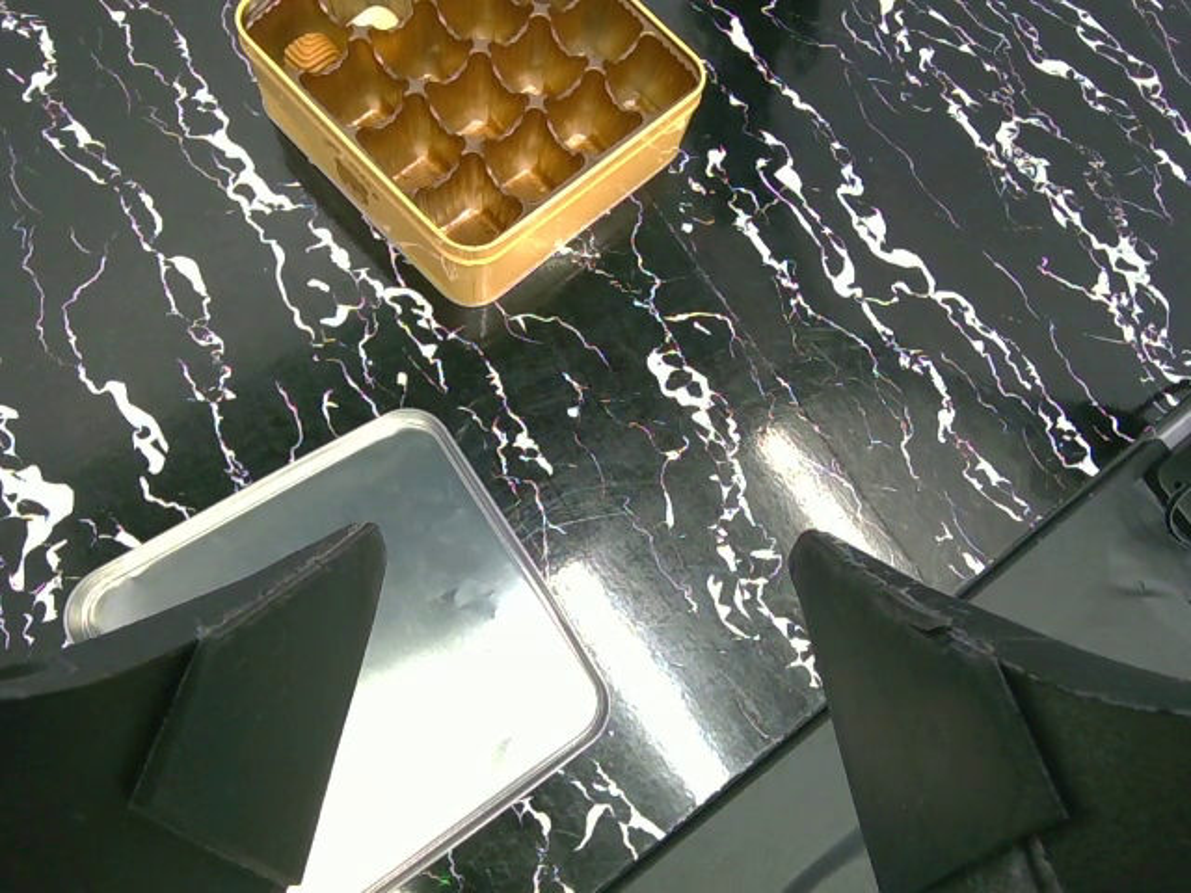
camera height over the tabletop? 361 millimetres
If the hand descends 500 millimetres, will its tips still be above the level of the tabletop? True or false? False
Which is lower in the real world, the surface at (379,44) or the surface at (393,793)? The surface at (393,793)
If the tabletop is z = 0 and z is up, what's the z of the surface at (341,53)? 33 millimetres
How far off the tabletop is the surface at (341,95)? 31 millimetres
